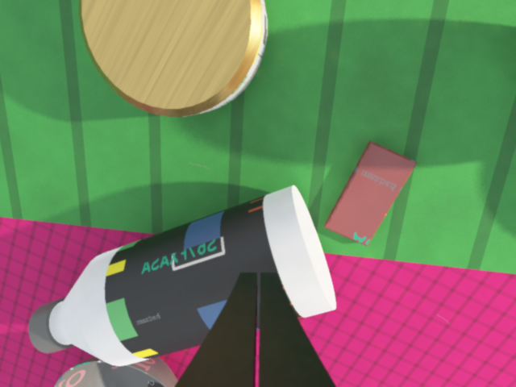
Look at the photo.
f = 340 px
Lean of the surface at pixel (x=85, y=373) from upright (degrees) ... 35
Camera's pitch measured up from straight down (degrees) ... 18
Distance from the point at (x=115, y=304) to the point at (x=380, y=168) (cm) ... 15
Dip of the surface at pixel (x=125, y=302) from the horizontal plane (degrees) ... 27
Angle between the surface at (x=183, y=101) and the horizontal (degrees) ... 0
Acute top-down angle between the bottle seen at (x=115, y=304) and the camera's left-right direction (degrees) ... 22
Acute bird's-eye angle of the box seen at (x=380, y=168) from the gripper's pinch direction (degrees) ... 67
